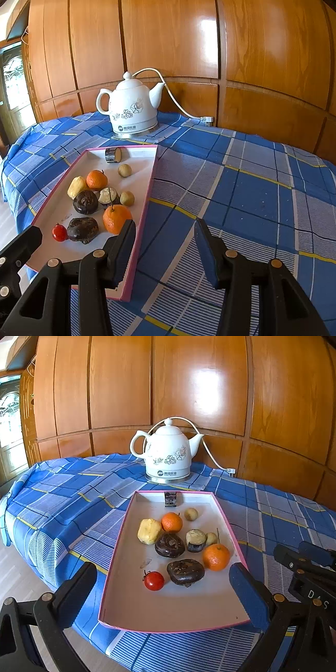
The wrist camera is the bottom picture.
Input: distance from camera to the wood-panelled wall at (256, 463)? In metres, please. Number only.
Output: 0.539
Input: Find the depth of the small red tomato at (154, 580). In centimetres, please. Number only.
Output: 18.1
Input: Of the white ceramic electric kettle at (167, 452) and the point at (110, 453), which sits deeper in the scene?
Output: point at (110, 453)
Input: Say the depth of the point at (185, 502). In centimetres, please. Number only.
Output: 38.6
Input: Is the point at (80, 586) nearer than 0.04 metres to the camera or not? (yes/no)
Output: no
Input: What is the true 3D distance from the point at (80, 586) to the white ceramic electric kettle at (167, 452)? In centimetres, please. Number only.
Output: 42.0
